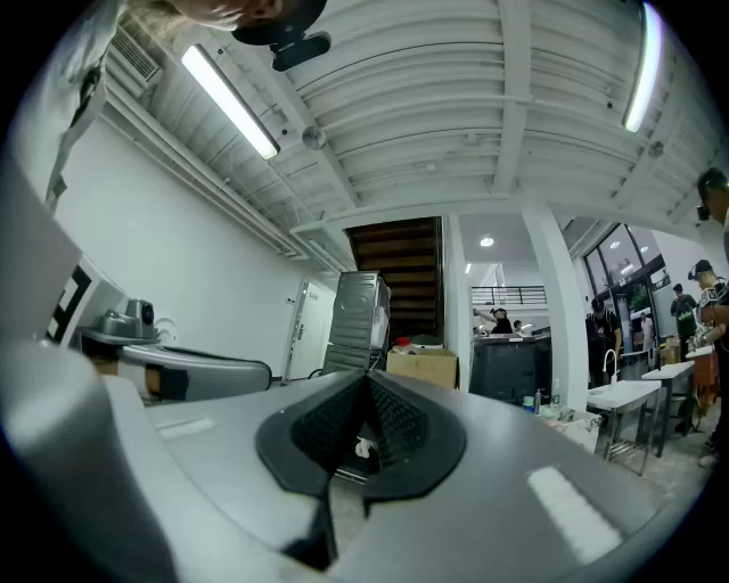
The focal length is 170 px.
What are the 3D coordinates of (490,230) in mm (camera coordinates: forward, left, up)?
(4460, -3710, 1732)

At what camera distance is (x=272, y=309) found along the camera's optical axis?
2735 mm

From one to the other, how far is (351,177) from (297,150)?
638 mm

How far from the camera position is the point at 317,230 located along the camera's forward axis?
2507 mm

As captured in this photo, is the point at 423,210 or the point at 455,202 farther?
the point at 423,210

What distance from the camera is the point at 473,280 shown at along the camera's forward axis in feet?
20.594

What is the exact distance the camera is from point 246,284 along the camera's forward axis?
230.7 centimetres

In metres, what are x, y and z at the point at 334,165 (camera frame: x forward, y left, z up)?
(1.489, 0.341, 1.216)

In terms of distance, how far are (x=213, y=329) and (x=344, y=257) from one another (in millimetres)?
2382

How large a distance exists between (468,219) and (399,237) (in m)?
3.310

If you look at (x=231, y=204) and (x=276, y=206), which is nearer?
(x=231, y=204)

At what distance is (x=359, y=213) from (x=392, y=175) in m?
0.563

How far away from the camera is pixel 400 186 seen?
177.8 centimetres

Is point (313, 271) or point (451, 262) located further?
point (313, 271)

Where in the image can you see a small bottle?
(538, 399)

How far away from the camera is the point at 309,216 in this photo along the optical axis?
7.870 feet

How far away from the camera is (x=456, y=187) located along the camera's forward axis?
5.137 ft

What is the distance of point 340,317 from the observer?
5.950 feet
